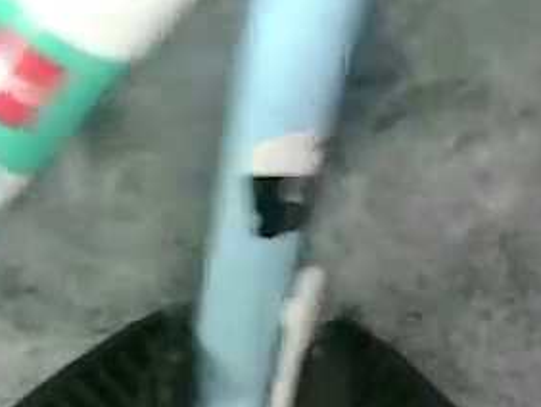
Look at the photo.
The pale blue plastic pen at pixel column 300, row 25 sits 3.5 inches from the camera.
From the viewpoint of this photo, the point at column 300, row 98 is 3.7 inches away.
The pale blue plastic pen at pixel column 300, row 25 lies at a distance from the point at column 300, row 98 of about 0.3 inches.
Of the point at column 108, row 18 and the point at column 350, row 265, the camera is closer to the point at column 108, row 18.
